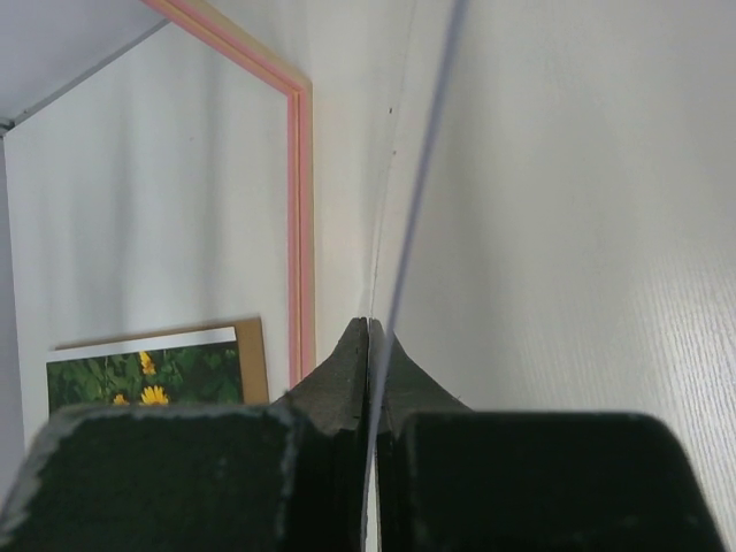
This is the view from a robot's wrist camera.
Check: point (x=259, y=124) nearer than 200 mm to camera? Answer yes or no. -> no
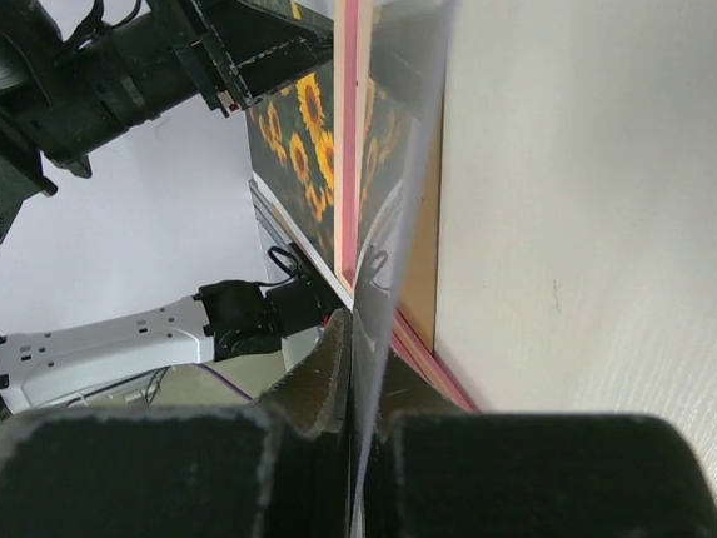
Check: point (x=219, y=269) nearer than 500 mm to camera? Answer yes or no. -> no
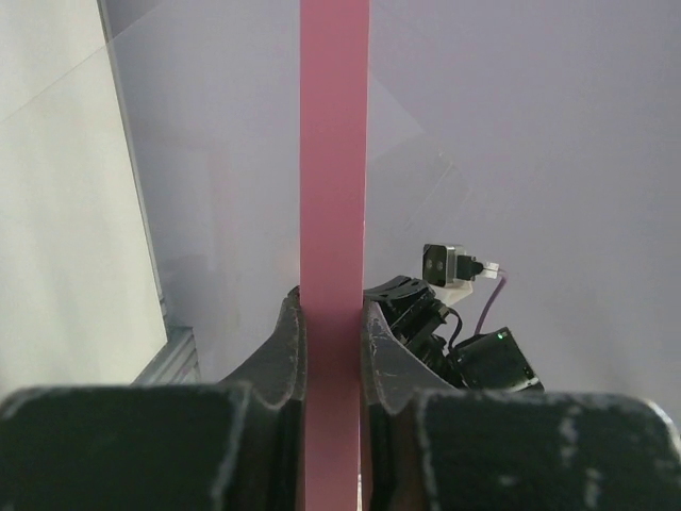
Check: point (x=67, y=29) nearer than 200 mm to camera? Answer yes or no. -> no
